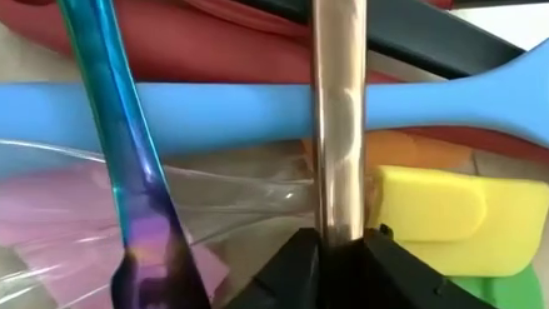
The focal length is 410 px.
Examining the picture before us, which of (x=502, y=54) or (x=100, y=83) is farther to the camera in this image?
(x=502, y=54)

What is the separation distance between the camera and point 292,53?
11.1 centimetres

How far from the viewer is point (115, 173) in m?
0.092

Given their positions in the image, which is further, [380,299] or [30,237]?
[30,237]

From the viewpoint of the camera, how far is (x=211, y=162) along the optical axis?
0.118 m

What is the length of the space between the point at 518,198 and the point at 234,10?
3.92 inches

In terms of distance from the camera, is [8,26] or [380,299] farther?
[8,26]

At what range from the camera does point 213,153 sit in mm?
119

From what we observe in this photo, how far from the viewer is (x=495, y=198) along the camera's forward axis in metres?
0.116

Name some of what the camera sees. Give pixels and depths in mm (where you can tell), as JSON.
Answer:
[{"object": "shimmering blue-purple stick", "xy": [129, 172], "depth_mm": 91}, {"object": "black handle", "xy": [410, 26], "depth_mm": 113}, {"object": "clear plastic sheet", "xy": [21, 208]}, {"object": "thin copper-coloured stick", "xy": [338, 106], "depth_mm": 93}]

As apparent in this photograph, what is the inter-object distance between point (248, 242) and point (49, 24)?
0.075 meters

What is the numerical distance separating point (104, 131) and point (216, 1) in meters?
0.047

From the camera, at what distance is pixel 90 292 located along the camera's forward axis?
0.102 m

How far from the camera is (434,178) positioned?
0.367 feet

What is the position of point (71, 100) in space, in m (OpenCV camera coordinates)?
(-0.046, -0.012, 0.098)

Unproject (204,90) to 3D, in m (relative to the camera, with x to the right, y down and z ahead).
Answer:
(-0.017, -0.015, 0.102)

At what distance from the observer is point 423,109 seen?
0.104 metres
